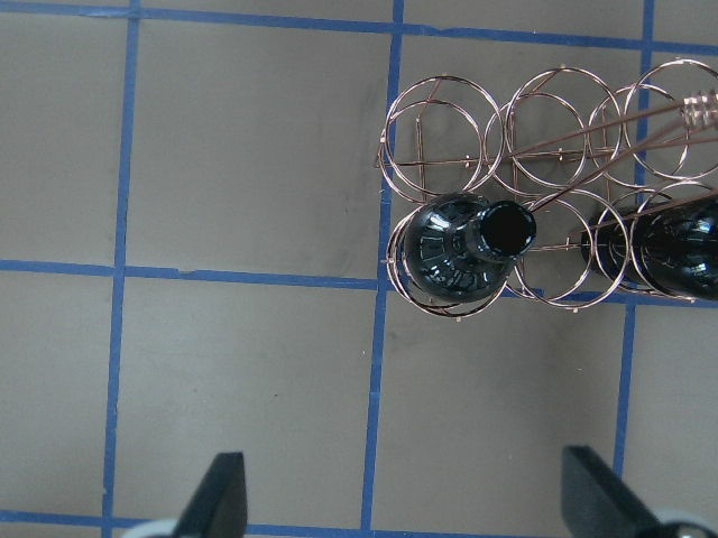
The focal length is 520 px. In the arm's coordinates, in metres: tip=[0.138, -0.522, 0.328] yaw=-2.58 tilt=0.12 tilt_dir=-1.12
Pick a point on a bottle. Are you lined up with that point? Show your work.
Bottle: at (482, 229)
Going straight down, the gripper lands at: (371, 340)
Gap right in the picture ≈ 0.043 m
Gap up in the picture ≈ 0.078 m
Picture right, in the arm's axes = (cos(yaw), sin(yaw)) = (cos(-2.58), sin(-2.58)) = (-0.846, -0.533)
Picture up, in the arm's axes = (-sin(yaw), cos(yaw)) = (0.533, -0.846)
Move = gap right * picture right + gap up * picture up = 0.043 * (-0.846, -0.533) + 0.078 * (0.533, -0.846) = (0.005, -0.089) m
Target = tip + move = (0.138, -0.522) + (0.005, -0.089) = (0.143, -0.611) m
Length of the move = sqrt(0.005^2 + (-0.089)^2) = 0.089 m
Lined up (within 0.02 m)? 0.089 >= 0.02, so no
